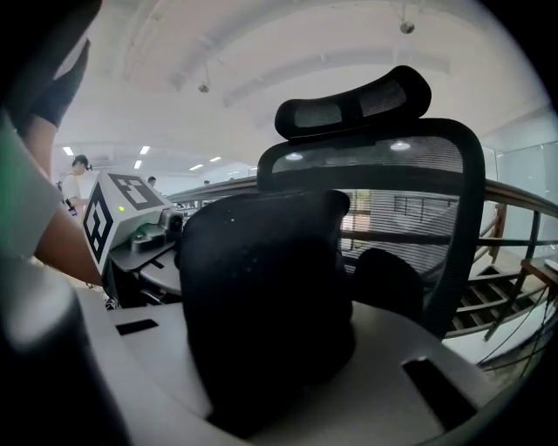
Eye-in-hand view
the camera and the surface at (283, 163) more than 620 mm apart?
no
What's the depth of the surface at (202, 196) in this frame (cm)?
about 76.8 cm
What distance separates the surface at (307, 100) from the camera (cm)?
about 28.9 cm
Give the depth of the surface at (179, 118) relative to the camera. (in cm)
about 225.8 cm
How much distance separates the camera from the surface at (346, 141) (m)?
about 0.253 m
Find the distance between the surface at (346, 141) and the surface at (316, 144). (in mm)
about 72 mm
